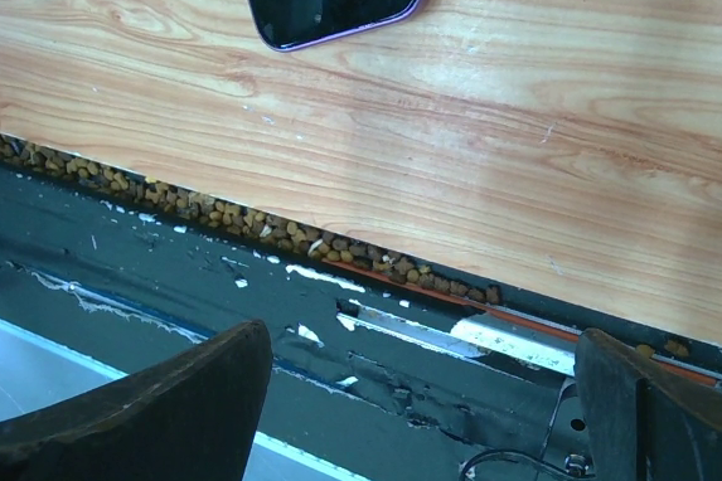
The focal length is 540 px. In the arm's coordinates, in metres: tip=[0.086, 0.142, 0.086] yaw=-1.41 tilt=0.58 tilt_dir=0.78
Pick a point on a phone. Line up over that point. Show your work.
Phone: at (315, 5)
Spot straight below the gripper: (496, 240)
Gap right in the picture ≈ -0.066 m
Gap up in the picture ≈ 0.086 m
Picture right, in the arm's axes = (cos(yaw), sin(yaw)) = (cos(-1.41), sin(-1.41)) = (0.160, -0.987)
Picture up, in the arm's axes = (-sin(yaw), cos(yaw)) = (0.987, 0.160)
Move = gap right × picture right + gap up × picture up = -0.066 × (0.160, -0.987) + 0.086 × (0.987, 0.160) = (0.074, 0.079) m
Target = tip + move = (0.086, 0.142) + (0.074, 0.079) = (0.160, 0.221) m
Length of the move = √(0.074² + 0.079²) = 0.108 m
Lined up before the move (within 0.02 m)? 0.108 ≥ 0.02, so no
